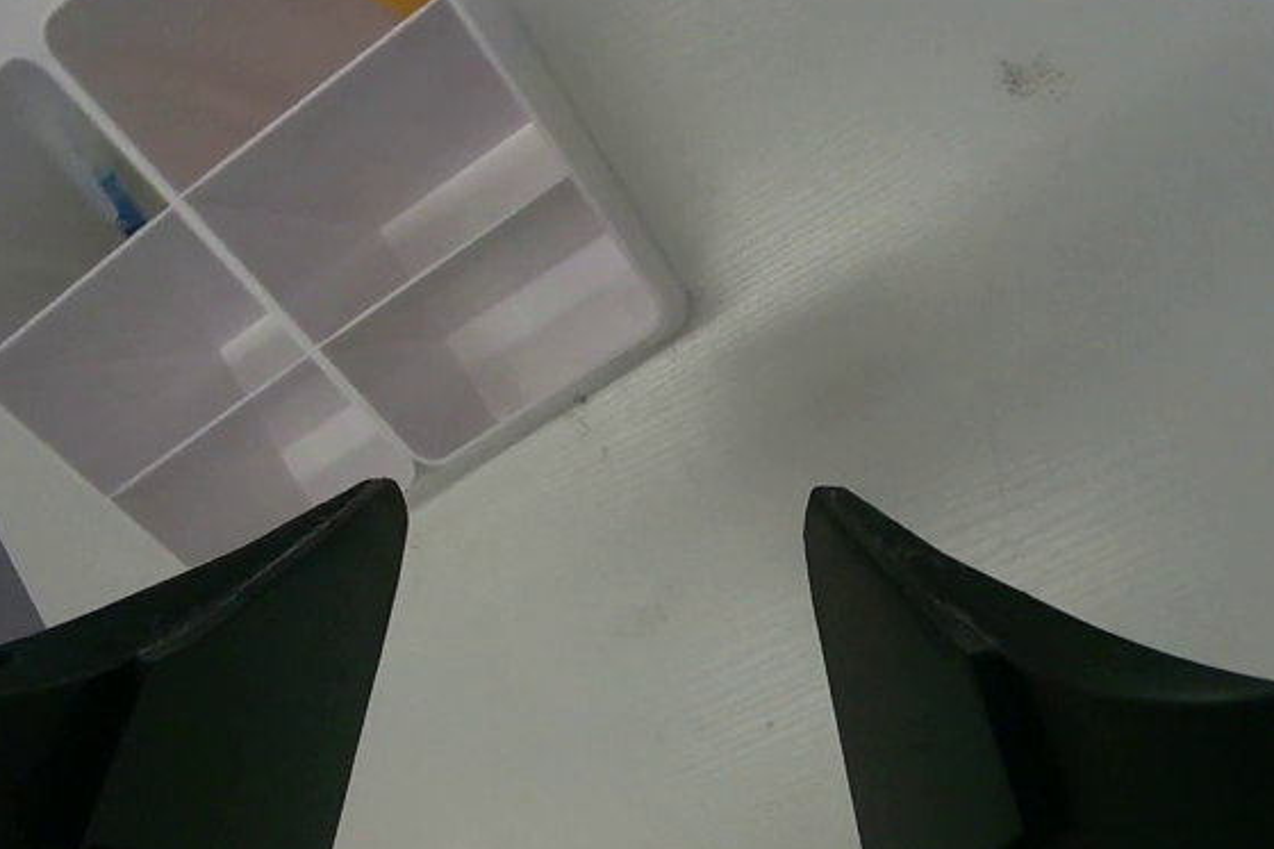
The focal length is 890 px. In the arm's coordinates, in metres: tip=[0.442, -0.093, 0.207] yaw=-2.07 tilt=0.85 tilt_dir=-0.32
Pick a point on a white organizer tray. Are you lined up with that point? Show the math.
White organizer tray: pixel (390, 260)
Going straight down, the gripper lands at: (724, 420)
Offset right in the image ≈ -0.127 m
Offset up in the image ≈ 0.060 m
Image right, in the arm's axes = (cos(yaw), sin(yaw)) = (cos(-2.07), sin(-2.07)) = (-0.479, -0.878)
Image up, in the arm's axes = (-sin(yaw), cos(yaw)) = (0.878, -0.479)
Move = offset right × image right + offset up × image up = -0.127 × (-0.479, -0.878) + 0.060 × (0.878, -0.479) = (0.114, 0.083) m
Target = tip + move = (0.442, -0.093) + (0.114, 0.083) = (0.556, -0.010) m
Distance to move = √(0.114² + 0.083²) = 0.141 m
Lined up (within 0.02 m)? 0.141 ≥ 0.02, so no
